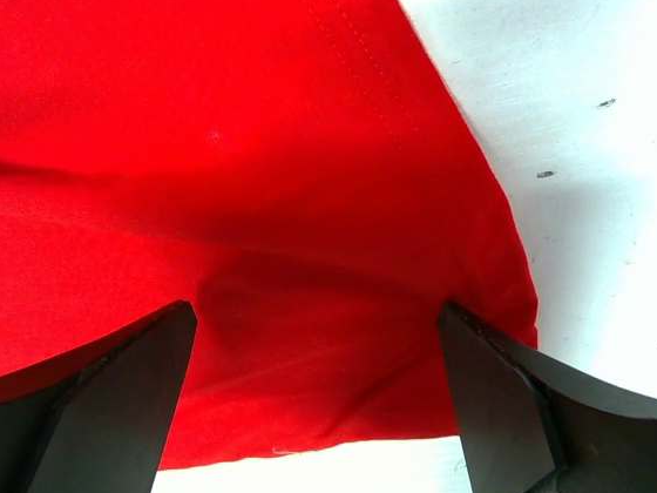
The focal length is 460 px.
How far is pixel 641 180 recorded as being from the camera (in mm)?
123

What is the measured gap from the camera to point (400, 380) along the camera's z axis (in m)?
0.163

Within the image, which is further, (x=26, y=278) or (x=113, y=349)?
(x=26, y=278)

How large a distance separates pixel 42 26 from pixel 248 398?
5.28 inches

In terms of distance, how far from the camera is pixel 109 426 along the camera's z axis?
94 mm

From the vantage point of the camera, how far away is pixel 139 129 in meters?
0.131

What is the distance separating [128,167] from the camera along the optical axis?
5.39 inches

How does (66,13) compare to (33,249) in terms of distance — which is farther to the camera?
(33,249)

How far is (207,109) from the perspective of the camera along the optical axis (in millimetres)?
127

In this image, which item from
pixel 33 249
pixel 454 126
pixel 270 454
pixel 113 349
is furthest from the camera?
pixel 270 454

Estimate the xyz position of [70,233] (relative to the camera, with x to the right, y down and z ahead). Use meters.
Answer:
(-0.083, -0.004, 0.148)

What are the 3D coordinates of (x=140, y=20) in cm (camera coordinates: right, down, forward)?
(-4.7, -5.6, 11.7)

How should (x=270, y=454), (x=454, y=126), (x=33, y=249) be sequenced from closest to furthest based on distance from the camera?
(x=454, y=126) → (x=33, y=249) → (x=270, y=454)

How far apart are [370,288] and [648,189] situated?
0.083 m

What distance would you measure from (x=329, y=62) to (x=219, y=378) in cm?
11.6

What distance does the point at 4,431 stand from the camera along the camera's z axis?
0.064 metres

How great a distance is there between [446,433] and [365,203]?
0.316 feet

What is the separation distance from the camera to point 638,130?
117 millimetres

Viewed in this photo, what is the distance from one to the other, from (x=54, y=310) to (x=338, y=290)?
10.3 cm

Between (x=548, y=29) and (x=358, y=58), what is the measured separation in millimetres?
46

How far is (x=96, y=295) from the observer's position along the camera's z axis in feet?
0.521

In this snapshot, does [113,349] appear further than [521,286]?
No

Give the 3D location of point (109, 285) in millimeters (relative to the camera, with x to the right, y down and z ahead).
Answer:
(-74, 13, 156)
